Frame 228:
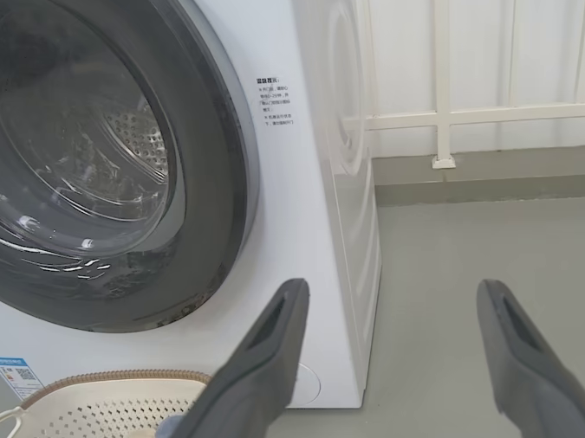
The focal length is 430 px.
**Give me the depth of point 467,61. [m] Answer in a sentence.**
The distance between the lens and point 467,61 is 1.140 meters.

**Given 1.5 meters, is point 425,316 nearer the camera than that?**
Yep

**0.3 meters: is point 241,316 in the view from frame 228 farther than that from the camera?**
Yep

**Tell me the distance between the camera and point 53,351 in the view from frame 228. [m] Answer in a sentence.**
In camera coordinates, point 53,351 in the view from frame 228 has a depth of 0.693 meters.

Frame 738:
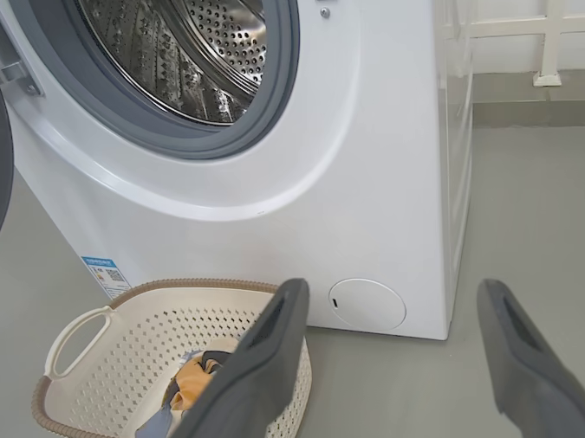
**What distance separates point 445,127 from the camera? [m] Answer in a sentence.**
From where the picture was taken, point 445,127 is about 0.389 meters away.

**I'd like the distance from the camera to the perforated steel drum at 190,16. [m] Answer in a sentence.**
The perforated steel drum at 190,16 sits 0.725 meters from the camera.

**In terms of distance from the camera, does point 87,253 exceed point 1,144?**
Yep

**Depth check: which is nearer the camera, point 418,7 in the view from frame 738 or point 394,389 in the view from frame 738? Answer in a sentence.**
Checking point 418,7 in the view from frame 738 against point 394,389 in the view from frame 738, the one with less depth is point 418,7 in the view from frame 738.

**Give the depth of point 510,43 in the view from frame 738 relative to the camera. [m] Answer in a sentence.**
Measured from the camera, point 510,43 in the view from frame 738 is 1.064 meters away.

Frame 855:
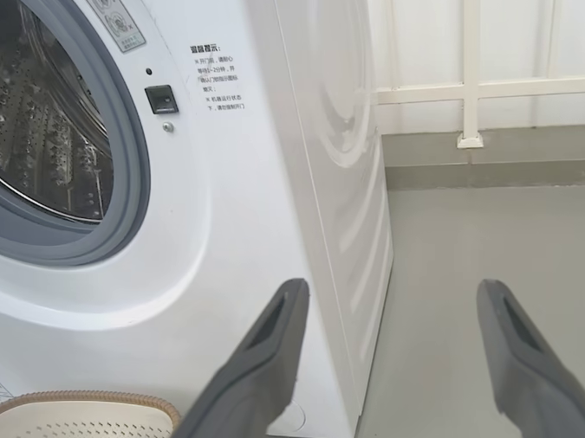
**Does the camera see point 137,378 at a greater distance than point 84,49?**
Yep

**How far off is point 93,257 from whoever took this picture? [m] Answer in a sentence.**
In this image, the depth of point 93,257 is roughly 0.492 meters.

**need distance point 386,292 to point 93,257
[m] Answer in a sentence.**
The distance separating point 386,292 and point 93,257 is roughly 0.464 meters.

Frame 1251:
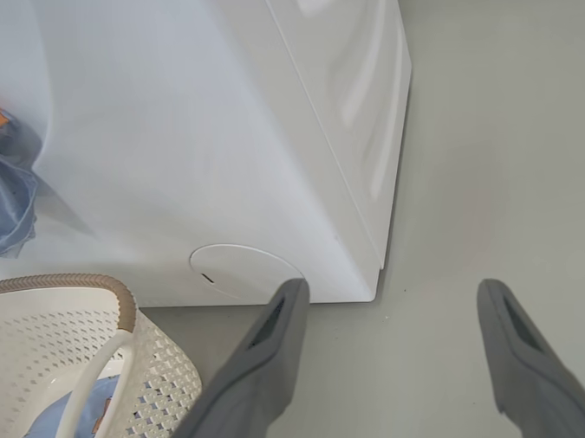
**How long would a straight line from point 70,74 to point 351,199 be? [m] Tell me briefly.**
Straight-line distance, point 70,74 to point 351,199: 0.202 meters.

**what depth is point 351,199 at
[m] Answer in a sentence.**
The estimated depth of point 351,199 from the camera is 0.350 meters.

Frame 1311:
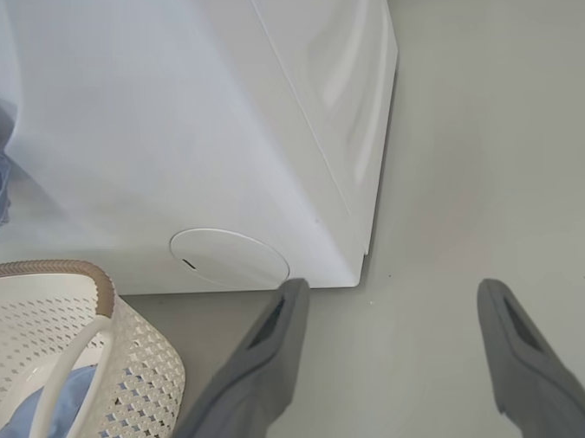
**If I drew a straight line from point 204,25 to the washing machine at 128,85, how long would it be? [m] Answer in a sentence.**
Taking depth into account, point 204,25 and the washing machine at 128,85 are 0.066 meters apart.

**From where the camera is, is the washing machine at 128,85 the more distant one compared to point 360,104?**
Nope

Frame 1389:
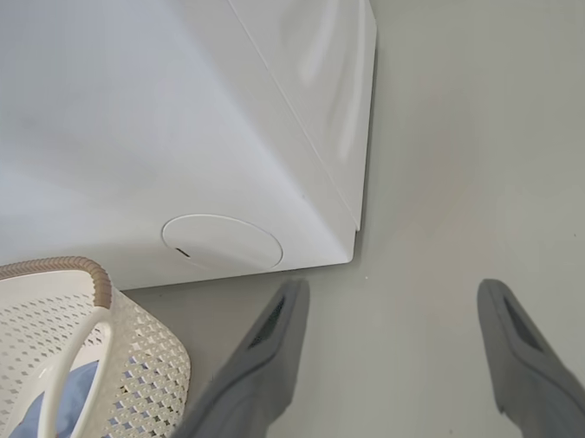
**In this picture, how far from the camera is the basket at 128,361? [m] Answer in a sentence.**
In this image, the depth of the basket at 128,361 is roughly 0.361 meters.

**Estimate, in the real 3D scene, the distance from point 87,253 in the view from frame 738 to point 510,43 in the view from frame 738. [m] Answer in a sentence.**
Point 87,253 in the view from frame 738 and point 510,43 in the view from frame 738 sit about 1.091 meters from each other.

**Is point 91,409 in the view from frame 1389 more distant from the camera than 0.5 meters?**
Nope

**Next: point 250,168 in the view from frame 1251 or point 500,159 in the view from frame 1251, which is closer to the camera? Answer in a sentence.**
From the camera's viewpoint, the closer of point 250,168 in the view from frame 1251 and point 500,159 in the view from frame 1251 is point 250,168 in the view from frame 1251.

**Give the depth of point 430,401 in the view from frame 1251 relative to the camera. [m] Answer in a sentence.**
Relative to the camera, point 430,401 in the view from frame 1251 sits at a depth of 0.339 meters.

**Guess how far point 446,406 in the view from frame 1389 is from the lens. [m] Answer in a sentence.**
The depth of point 446,406 in the view from frame 1389 is 0.313 meters.

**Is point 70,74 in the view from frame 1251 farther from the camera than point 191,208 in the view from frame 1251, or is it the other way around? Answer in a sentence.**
Of point 70,74 in the view from frame 1251 and point 191,208 in the view from frame 1251, the more remote from the camera is point 191,208 in the view from frame 1251.

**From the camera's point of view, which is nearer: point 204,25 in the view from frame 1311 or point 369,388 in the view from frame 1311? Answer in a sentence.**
When point 204,25 in the view from frame 1311 and point 369,388 in the view from frame 1311 are compared by distance to the camera, the closer is point 204,25 in the view from frame 1311.

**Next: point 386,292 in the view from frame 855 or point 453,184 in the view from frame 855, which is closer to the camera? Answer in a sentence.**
Between point 386,292 in the view from frame 855 and point 453,184 in the view from frame 855, the lens is nearest to point 386,292 in the view from frame 855.

